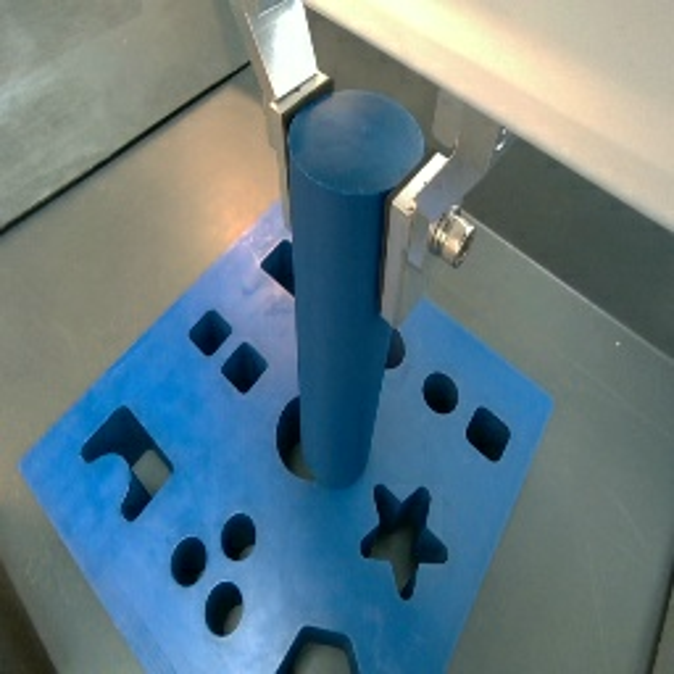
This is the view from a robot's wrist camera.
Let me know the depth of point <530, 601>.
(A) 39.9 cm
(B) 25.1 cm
B

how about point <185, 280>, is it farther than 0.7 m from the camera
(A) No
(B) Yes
A

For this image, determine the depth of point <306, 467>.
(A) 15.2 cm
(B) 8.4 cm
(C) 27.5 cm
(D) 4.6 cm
C

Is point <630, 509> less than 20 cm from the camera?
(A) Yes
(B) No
B

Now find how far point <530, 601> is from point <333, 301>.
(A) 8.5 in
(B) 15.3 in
A

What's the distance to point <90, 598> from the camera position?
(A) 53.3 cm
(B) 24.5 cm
B

